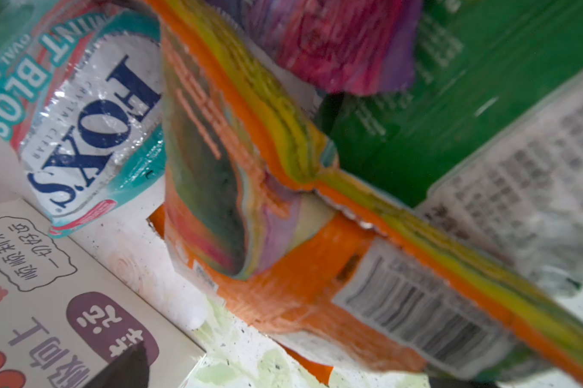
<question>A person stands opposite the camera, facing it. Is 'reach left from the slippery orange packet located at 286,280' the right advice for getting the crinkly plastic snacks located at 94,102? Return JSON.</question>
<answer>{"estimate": "no"}</answer>
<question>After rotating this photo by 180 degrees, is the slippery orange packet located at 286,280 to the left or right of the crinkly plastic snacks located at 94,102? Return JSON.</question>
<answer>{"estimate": "left"}</answer>
